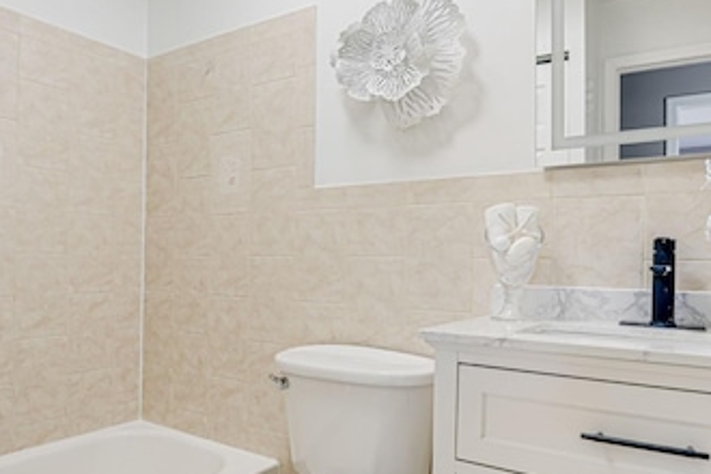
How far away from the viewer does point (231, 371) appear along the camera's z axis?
2044 millimetres

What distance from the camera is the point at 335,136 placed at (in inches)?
73.7

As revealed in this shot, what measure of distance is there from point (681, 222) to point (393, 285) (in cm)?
74

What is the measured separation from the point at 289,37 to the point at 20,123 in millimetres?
983

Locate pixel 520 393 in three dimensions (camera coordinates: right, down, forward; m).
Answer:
(0.30, 0.30, 1.10)

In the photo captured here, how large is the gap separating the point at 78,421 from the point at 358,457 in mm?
1210

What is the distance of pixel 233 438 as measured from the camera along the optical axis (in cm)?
204

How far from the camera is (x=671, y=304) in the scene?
131cm

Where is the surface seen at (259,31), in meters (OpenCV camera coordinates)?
(-0.35, -0.73, 2.05)

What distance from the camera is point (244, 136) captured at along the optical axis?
206cm

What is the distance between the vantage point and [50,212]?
78.9 inches

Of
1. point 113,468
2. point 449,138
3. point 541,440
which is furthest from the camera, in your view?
point 113,468

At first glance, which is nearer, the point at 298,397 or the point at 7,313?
the point at 298,397

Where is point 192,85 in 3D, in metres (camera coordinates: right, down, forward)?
(-0.64, -0.59, 2.21)

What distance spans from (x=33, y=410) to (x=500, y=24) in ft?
6.42

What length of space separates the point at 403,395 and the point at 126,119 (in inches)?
63.2

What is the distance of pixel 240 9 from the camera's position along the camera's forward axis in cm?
211

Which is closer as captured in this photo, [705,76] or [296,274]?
[705,76]

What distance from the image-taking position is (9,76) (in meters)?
1.89

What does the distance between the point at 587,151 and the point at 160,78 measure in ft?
5.44

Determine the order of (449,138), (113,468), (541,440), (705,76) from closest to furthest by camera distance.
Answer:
1. (541,440)
2. (705,76)
3. (449,138)
4. (113,468)

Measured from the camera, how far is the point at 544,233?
5.02ft

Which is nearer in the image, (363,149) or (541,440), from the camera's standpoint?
(541,440)
